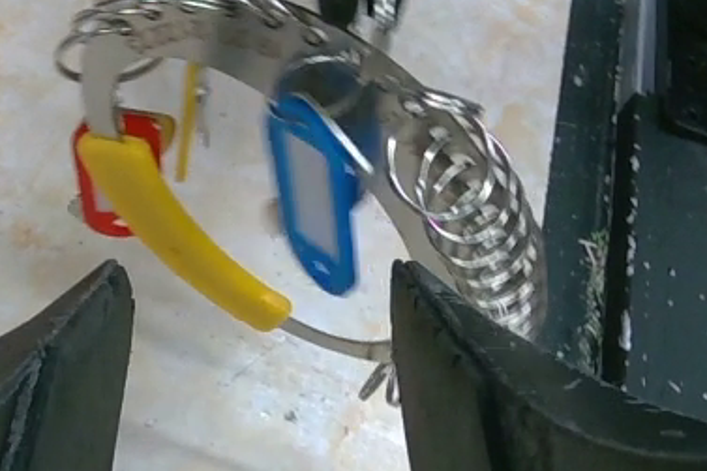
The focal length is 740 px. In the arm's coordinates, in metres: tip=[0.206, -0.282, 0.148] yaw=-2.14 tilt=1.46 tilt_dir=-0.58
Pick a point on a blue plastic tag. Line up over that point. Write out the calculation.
Blue plastic tag: at (312, 166)
Spot straight below the gripper: (217, 448)
Gap right in the picture ≈ 0.007 m
Gap up in the picture ≈ 0.014 m
Picture right, in the arm's axes = (cos(yaw), sin(yaw)) = (cos(-2.14), sin(-2.14)) = (-0.539, -0.842)
Picture up, in the arm's axes = (-sin(yaw), cos(yaw)) = (0.842, -0.539)
Move = gap right × picture right + gap up × picture up = 0.007 × (-0.539, -0.842) + 0.014 × (0.842, -0.539) = (0.008, -0.013) m
New position = tip + move = (0.206, -0.282) + (0.008, -0.013) = (0.214, -0.295) m
Distance to move = √(0.008² + (-0.013)²) = 0.015 m
Lined up before moving (within 0.02 m)? 0.015 < 0.02, so yes
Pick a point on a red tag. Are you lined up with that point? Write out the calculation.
Red tag: at (141, 124)
Spot straight below the gripper: (217, 448)
Gap right in the picture ≈ -0.028 m
Gap up in the picture ≈ 0.037 m
Picture right, in the arm's axes = (cos(yaw), sin(yaw)) = (cos(-2.14), sin(-2.14)) = (-0.539, -0.842)
Picture up, in the arm's axes = (-sin(yaw), cos(yaw)) = (0.842, -0.539)
Move = gap right × picture right + gap up × picture up = -0.028 × (-0.539, -0.842) + 0.037 × (0.842, -0.539) = (0.046, 0.004) m
New position = tip + move = (0.206, -0.282) + (0.046, 0.004) = (0.252, -0.278) m
Distance to move = √(0.046² + 0.004²) = 0.046 m
Lined up (within 0.02 m)? 0.046 ≥ 0.02, so no
